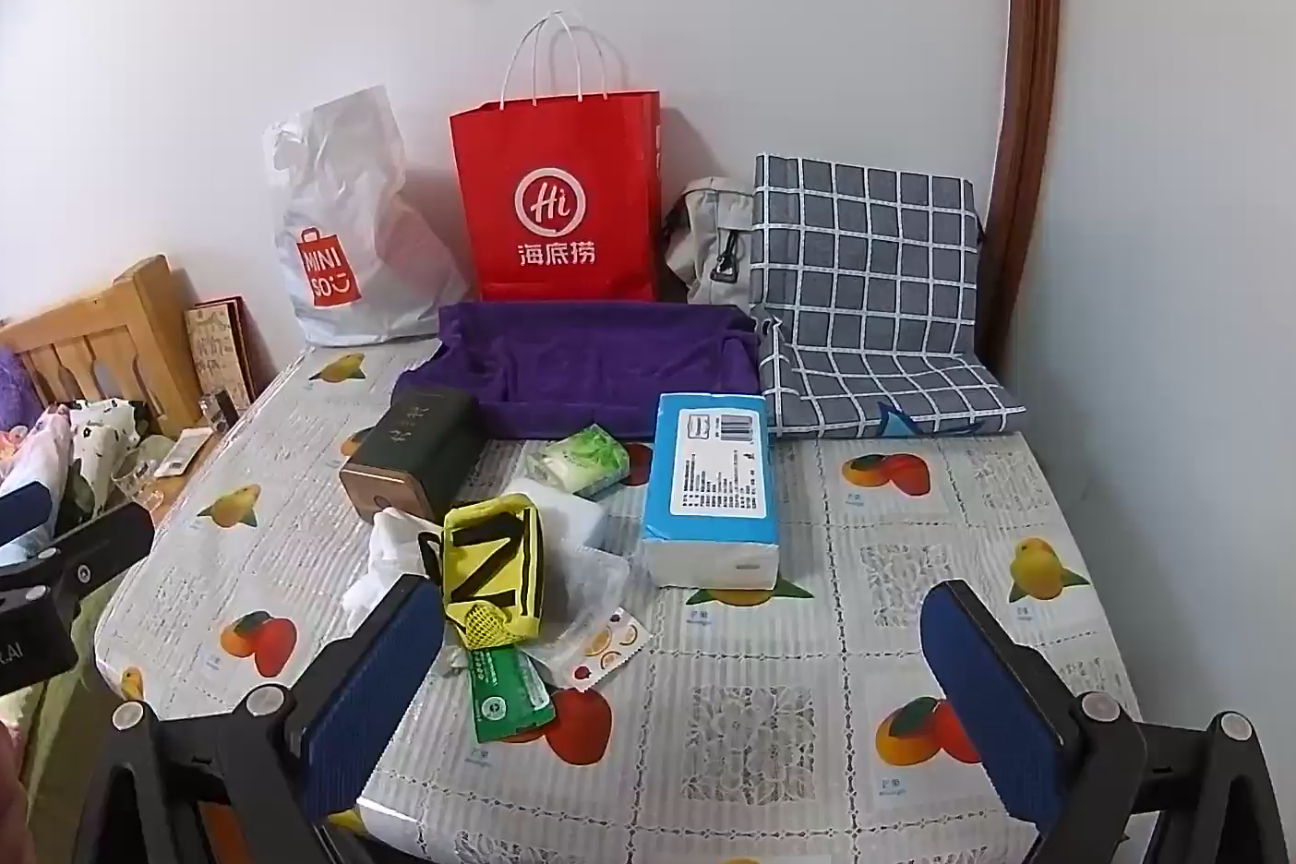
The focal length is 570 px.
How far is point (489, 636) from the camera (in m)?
0.327
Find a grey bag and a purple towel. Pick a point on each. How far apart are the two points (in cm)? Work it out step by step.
Grey bag: at (709, 226), depth ≈ 64.6 cm
Purple towel: at (550, 368), depth ≈ 61.0 cm
Offset in the image plane ≈ 24.6 cm
Depth offset = 64.6 - 61.0 = 3.6 cm
Distance = √(offset in the image plane² + depth offset²) = √(24.6² + 3.6²) = 24.9 cm
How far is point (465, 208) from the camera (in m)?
0.623
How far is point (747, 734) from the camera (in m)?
0.305
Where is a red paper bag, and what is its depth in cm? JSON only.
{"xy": [560, 176], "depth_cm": 59.5}
